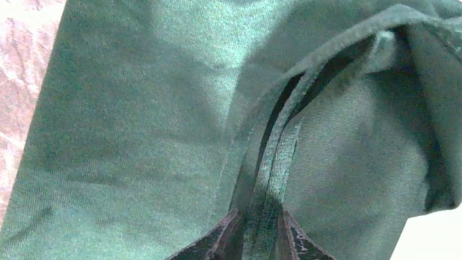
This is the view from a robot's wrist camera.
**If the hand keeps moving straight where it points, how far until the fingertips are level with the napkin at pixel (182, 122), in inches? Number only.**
1.1

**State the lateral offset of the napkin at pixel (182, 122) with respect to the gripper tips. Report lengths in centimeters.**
3.4 left

